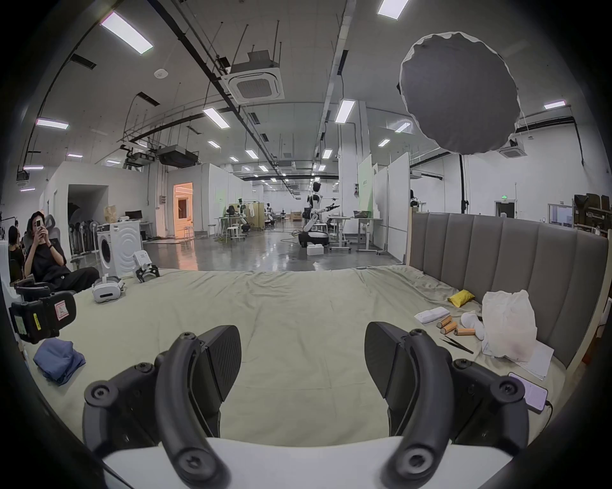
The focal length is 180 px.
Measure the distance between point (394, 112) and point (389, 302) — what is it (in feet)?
24.88

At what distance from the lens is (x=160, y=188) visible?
5.64m

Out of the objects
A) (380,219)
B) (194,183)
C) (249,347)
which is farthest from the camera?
(194,183)

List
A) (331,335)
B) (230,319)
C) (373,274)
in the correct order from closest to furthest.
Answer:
(331,335)
(230,319)
(373,274)

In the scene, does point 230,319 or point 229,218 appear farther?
point 229,218

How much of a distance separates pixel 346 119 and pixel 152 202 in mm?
7520

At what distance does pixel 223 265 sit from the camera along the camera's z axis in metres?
3.10

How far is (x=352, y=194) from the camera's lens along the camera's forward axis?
18.715 feet

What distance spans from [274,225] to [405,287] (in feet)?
21.27

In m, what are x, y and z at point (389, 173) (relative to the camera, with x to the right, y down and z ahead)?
(1.596, -1.387, 3.084)

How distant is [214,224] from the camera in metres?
6.49

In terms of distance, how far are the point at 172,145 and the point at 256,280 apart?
767.4 cm

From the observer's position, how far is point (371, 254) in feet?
11.69

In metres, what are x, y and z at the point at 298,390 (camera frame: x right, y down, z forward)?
(-0.016, 0.293, 0.289)

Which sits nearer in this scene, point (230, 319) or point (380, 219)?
point (230, 319)

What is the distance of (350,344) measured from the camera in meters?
0.43

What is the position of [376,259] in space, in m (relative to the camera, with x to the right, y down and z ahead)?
(1.286, 0.268, 3.176)

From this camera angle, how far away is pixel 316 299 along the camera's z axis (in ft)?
2.31

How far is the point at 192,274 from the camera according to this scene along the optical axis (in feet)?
3.12

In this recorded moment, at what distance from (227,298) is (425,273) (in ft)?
3.37

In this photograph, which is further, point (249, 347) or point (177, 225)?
point (177, 225)

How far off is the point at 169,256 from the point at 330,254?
12.453 ft

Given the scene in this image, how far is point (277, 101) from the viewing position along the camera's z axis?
5.04m
